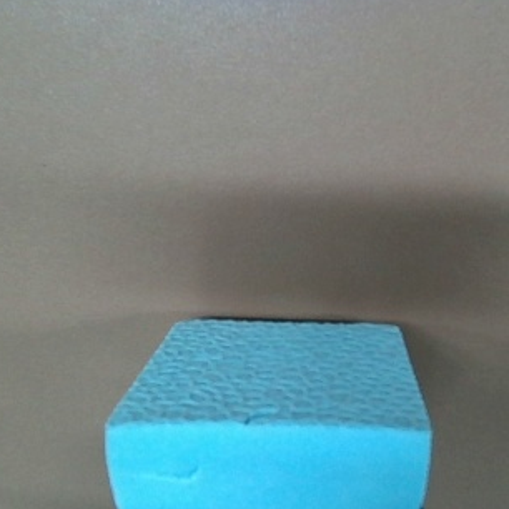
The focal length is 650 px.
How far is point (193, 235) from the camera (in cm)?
17.5
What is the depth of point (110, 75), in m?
0.163
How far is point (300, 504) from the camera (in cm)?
11.8
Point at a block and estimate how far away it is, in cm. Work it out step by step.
Location: (268, 441)
Edges: (113, 494), (423, 494)
Size in the image = 423 - 113 = 310 px
Actual size ≈ 5.7 cm
Depth = focal length × actual size / size in the image = 650 × 5.7 / 310 = 12.0 cm
